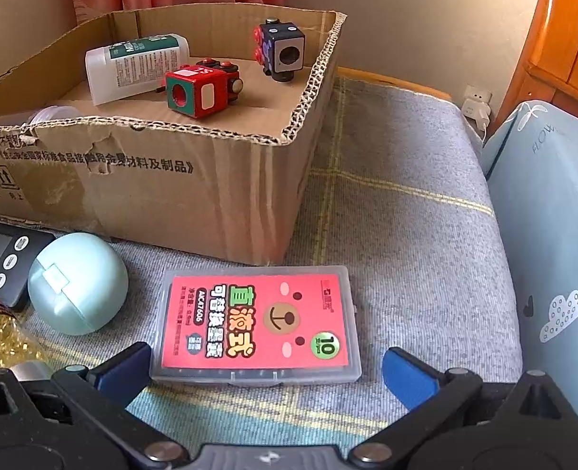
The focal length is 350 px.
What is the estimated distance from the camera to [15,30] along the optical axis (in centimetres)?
33.0

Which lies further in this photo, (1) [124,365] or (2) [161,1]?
(2) [161,1]

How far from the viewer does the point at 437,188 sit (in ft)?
0.773

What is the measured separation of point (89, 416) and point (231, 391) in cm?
8.5

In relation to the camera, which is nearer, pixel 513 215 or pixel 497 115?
pixel 513 215

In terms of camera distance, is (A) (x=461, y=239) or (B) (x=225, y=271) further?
(A) (x=461, y=239)

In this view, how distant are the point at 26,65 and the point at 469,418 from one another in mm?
367

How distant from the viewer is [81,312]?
136 mm

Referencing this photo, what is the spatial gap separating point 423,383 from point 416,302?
3.09 inches

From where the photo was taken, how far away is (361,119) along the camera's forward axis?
0.938ft

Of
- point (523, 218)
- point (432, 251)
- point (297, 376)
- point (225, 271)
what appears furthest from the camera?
point (523, 218)

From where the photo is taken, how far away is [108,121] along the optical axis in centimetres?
12.1

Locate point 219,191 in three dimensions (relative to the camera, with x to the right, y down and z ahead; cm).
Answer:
(-2.7, -1.7, 13.7)

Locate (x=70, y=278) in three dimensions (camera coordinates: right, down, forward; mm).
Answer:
(-102, 19, 142)

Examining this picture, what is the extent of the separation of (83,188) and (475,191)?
10.04 inches

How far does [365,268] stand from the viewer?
0.605 ft

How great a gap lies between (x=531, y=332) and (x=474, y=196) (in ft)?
1.555

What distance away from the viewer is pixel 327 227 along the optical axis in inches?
7.94

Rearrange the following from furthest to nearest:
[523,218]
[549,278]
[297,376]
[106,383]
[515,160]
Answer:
[515,160]
[523,218]
[549,278]
[297,376]
[106,383]

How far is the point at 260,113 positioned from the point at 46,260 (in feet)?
0.565

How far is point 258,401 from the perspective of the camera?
13.6 cm

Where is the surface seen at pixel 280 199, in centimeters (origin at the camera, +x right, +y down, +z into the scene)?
(-0.3, -1.4, 13.8)

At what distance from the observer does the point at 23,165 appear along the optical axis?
14.4 cm
